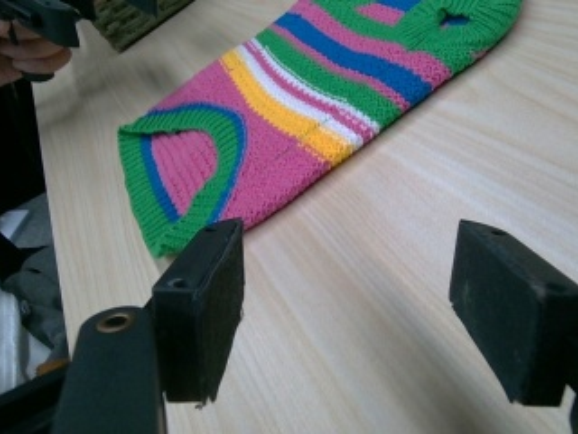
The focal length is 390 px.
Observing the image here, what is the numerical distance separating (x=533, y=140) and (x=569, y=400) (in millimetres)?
107

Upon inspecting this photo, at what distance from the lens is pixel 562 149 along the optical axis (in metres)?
0.152

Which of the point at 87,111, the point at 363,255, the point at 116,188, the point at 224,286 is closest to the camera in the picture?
the point at 224,286

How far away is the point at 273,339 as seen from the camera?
160mm

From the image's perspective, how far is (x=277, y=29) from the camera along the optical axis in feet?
0.949

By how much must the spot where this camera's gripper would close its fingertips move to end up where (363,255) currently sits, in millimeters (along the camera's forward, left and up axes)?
(52, -17, -10)

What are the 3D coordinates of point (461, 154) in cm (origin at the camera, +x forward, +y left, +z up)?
(17.2, -7.7, 2.8)

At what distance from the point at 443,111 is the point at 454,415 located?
13.7cm

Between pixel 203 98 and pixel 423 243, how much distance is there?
188 millimetres

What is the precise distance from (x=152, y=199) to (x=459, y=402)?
0.196 m

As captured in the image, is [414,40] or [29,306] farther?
[29,306]

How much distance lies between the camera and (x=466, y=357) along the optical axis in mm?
126

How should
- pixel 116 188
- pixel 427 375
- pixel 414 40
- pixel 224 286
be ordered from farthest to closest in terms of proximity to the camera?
pixel 116 188, pixel 414 40, pixel 427 375, pixel 224 286

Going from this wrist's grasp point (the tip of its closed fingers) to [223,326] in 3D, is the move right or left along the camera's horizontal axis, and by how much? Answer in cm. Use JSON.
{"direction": "left", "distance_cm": 2.8}

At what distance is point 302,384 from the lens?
0.475 ft

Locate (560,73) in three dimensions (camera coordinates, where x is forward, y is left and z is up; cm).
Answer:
(17.3, -12.6, 6.6)

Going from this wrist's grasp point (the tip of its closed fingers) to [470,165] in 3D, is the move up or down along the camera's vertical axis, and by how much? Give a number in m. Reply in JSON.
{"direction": "up", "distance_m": 0.029}

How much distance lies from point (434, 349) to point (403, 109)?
0.386ft

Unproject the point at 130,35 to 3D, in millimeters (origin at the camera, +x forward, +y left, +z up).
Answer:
(415, 164, 189)

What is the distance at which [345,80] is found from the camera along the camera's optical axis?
0.725ft

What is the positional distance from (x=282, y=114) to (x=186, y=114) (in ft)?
0.260

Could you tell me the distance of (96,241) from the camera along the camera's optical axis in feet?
0.819

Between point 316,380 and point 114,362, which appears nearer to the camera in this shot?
point 114,362

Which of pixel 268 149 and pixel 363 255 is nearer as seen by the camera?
pixel 363 255

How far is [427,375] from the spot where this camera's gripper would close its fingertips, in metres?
0.058

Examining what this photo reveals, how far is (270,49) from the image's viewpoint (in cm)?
27.8

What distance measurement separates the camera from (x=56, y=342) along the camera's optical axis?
33.1 cm
